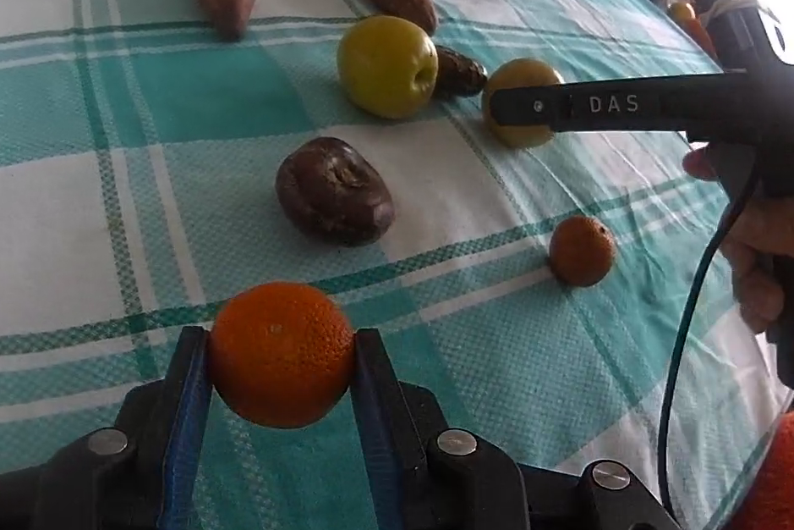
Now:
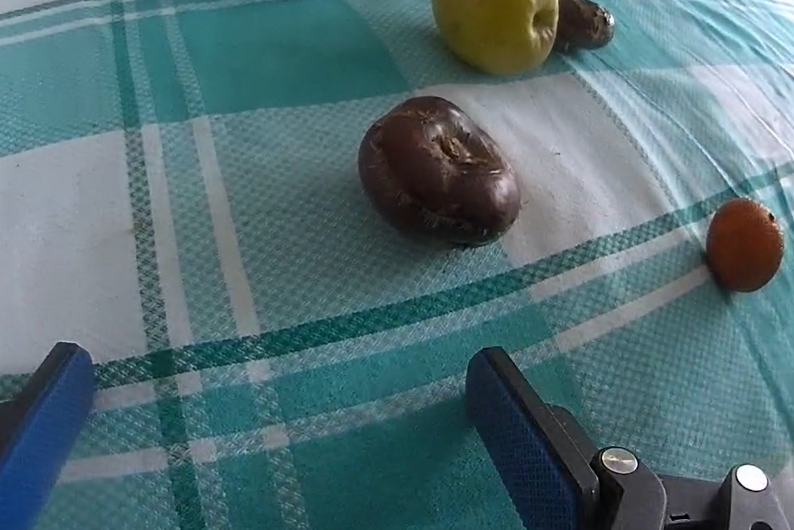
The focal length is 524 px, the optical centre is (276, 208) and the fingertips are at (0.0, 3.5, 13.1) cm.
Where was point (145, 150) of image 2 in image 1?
[114, 168]
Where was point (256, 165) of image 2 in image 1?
[198, 183]
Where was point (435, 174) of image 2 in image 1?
[331, 194]
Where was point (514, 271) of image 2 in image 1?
[389, 265]
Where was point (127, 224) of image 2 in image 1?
[103, 224]
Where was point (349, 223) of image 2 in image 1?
[267, 227]
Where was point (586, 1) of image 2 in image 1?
[463, 57]
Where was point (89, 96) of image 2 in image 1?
[63, 122]
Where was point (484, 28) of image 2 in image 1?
[375, 82]
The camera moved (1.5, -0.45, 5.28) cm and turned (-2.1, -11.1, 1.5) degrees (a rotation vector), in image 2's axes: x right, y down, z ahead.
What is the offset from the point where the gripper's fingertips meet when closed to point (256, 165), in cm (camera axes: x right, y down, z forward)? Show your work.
Match in image 1: (198, 183)
Lens distortion: small
Corrected for the turn = (198, 183) rotated by (2.1, 11.1, -1.5) degrees = (299, 165)
Shift in x = 299 - 256 = 43 px
Pixels from centre = 299 - 276 = 23 px
Depth = (focal length · move right - pixels from centre · move ahead) / shift = (524 · 1.5 - 23 · 5.28) / 43 = (786 - 121.44) / 43 = 664.56 / 43 = 15.5 cm
Right of the camera = (x - centre x) · depth / focal length = (256 - 276) · 15.5 / 524 = -0.6 cm
Down from the camera = (y - centre y) · depth / focal length = (165 - 208) · 15.5 / 524 = -1.3 cm
From the fingertips = (right, down, depth) - fingertips = (-0.6, -1.3, 15.5) - (0.0, 3.5, 13.1) = (-0.6, -4.8, 2.4) cm
Would closing now pinch that exact spot? no
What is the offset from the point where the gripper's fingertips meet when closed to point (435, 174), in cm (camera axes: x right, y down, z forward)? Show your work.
Match in image 1: (331, 194)
Lens distortion: small
Corrected for the turn = (331, 194) rotated by (2.1, 11.1, -1.5) degrees = (437, 171)
Shift in y = 171 - 174 = -3 px, too small to triangulate
Depth by eye ≈ 12.0 cm
Right of the camera ≈ 3.8 cm
Down from the camera ≈ -0.8 cm
From the fingertips = (right, down, depth) - fingertips = (3.8, -0.8, 12.0) - (0.0, 3.5, 13.1) = (3.8, -4.3, -1.1) cm
Would closing now pinch that exact spot? no
